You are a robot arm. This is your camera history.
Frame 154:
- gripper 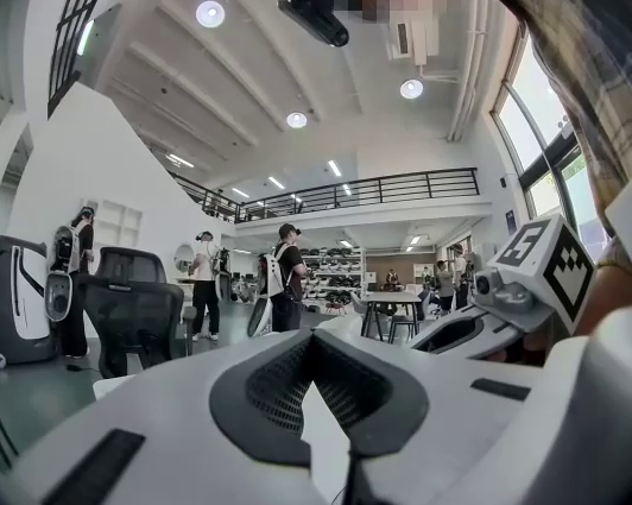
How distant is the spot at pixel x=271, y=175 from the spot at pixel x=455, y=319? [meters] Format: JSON {"estimate_m": 6.58}
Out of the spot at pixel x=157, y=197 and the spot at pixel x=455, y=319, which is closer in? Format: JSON {"estimate": "spot at pixel x=455, y=319"}
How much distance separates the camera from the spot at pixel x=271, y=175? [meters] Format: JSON {"estimate_m": 5.87}
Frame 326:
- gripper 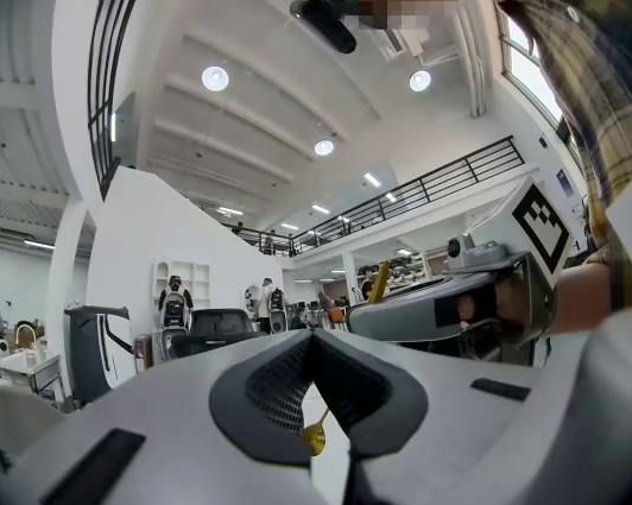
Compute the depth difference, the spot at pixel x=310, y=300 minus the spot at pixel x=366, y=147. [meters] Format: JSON {"estimate_m": 1.81}
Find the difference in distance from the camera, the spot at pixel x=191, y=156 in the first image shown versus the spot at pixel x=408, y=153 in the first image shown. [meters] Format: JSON {"estimate_m": 1.10}
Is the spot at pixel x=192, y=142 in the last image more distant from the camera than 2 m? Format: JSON {"estimate": true}
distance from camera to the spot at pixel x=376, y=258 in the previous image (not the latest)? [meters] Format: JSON {"estimate_m": 7.73}
